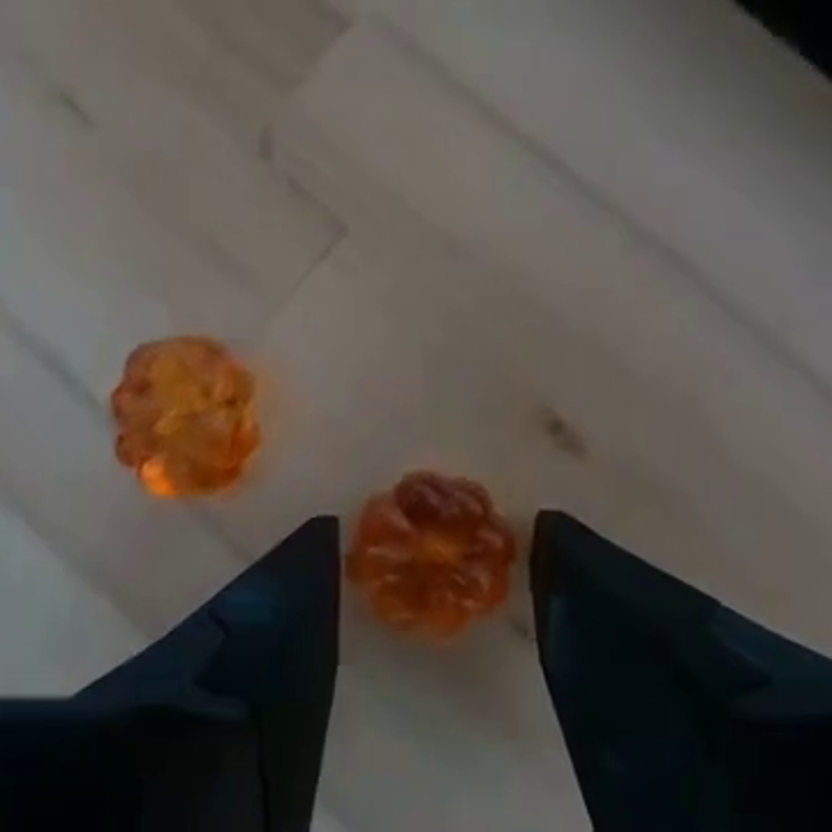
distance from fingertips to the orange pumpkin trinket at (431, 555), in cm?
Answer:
About 0.4 cm.
